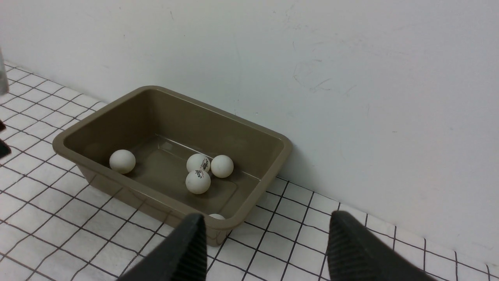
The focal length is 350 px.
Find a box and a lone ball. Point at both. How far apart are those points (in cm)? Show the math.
Box: pixel (176, 94), depth ≈ 62.9 cm
Lone ball: pixel (122, 160), depth ≈ 57.0 cm
Gap in the image plane ≈ 13.7 cm
Depth gap = 62.9 - 57.0 = 5.9 cm
Total distance = sqrt(gap in the image plane^2 + depth gap^2) = sqrt(13.7^2 + 5.9^2) = 14.9 cm
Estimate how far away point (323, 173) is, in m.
0.595
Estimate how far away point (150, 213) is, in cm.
51.9
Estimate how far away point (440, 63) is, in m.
0.429
